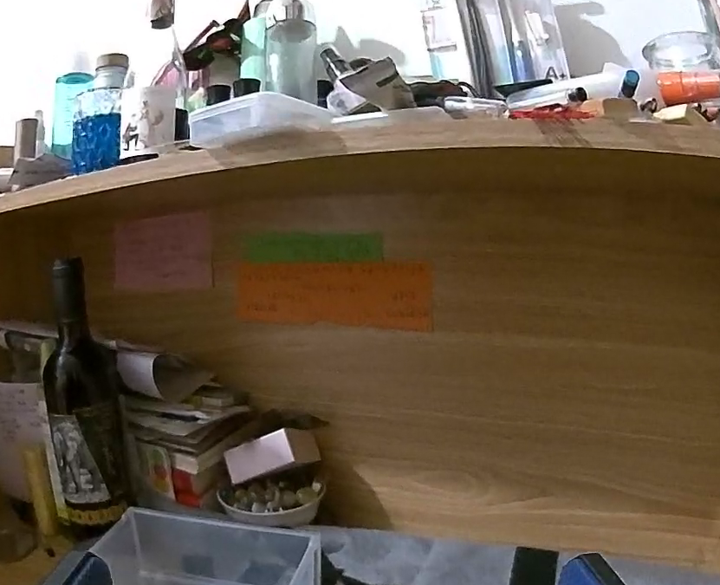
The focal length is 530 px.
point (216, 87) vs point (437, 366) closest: point (216, 87)
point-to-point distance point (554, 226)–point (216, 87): 31.4 cm
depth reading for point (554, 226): 45.7 cm
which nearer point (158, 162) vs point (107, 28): point (158, 162)
